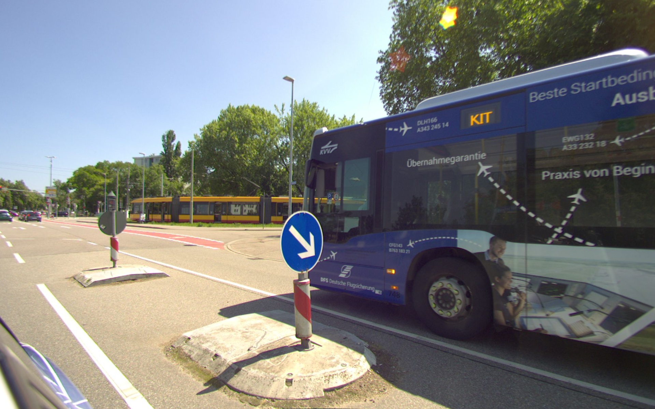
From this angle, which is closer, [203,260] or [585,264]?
[585,264]

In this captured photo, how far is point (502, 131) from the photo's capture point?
3.73 m

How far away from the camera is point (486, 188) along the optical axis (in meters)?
3.76

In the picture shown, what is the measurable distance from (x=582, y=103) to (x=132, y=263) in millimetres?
10898

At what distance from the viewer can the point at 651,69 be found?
116 inches

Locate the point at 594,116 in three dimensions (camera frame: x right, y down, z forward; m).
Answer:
(2.56, -0.80, 3.20)

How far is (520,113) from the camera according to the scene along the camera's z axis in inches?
143

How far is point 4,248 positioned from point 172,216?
91.1 feet

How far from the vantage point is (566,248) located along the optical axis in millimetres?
3235

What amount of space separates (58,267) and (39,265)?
978 mm

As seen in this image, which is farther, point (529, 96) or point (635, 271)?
point (529, 96)

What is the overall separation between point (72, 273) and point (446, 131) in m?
9.08

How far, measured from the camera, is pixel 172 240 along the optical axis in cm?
1874

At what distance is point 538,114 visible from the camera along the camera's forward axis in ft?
11.5

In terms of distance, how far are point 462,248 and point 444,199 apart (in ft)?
1.97

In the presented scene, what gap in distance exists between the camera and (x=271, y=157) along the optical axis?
5143 centimetres

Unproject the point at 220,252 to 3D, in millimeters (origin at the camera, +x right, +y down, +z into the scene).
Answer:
(-4174, 1949, 13881)

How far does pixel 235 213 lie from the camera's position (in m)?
41.8

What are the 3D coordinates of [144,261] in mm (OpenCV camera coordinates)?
(-5368, 1718, 10281)

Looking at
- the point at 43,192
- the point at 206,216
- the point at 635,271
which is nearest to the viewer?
the point at 635,271

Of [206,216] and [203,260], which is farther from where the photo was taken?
[206,216]

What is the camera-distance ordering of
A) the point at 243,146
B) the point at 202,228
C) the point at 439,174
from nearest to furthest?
the point at 439,174 < the point at 202,228 < the point at 243,146

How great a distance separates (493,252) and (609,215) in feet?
3.43
